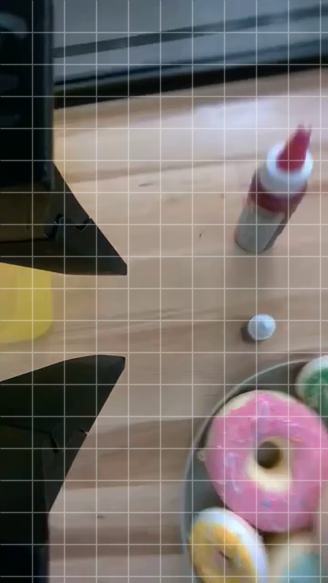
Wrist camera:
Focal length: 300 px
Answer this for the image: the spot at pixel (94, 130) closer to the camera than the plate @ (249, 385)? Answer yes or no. no
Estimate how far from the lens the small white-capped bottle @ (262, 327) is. approx. 20cm
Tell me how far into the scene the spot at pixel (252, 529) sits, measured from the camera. approx. 17cm
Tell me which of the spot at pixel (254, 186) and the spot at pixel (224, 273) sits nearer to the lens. the spot at pixel (254, 186)
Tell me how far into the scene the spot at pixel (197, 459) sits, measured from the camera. approx. 20cm
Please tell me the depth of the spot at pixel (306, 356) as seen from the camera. approx. 23cm
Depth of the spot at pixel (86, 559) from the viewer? approx. 21cm
